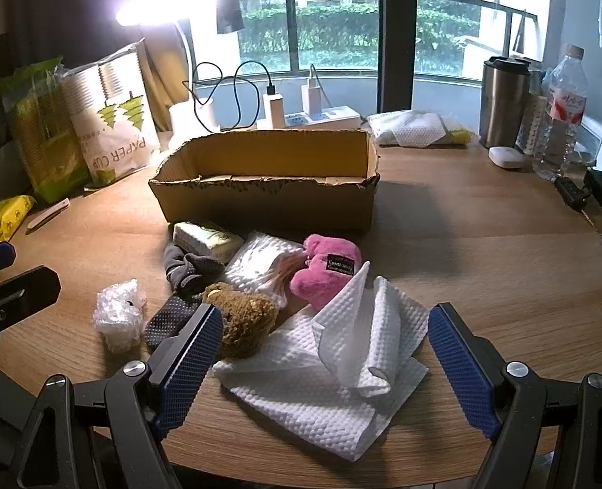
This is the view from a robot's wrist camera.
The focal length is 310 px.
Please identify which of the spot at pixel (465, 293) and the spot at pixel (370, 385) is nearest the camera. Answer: the spot at pixel (370, 385)
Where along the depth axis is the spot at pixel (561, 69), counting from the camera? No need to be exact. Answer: 0.27 m
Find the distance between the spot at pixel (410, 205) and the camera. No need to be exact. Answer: 0.36 m
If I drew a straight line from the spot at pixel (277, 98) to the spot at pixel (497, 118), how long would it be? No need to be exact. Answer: 0.38 m
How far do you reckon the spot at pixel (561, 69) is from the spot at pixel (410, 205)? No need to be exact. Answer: 0.33 m
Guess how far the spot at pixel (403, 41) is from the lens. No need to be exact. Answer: 0.50 m
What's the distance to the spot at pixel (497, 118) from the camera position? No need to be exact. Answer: 0.41 m
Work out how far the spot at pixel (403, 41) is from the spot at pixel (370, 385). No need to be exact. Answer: 0.62 m
